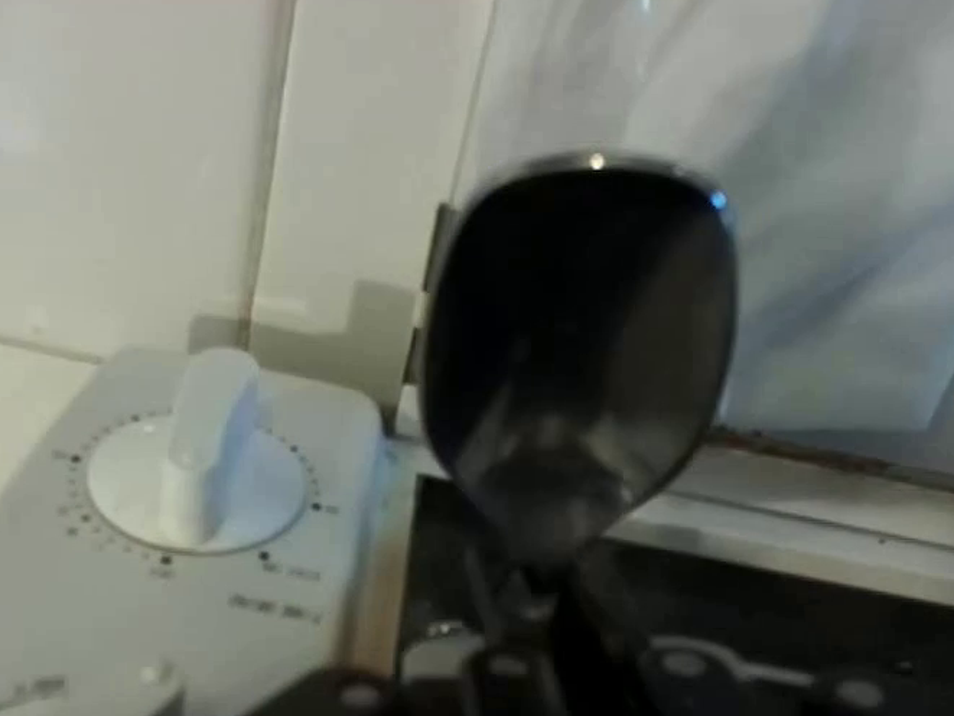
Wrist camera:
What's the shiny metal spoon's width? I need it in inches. 1.7
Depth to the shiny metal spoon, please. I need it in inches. 6.1
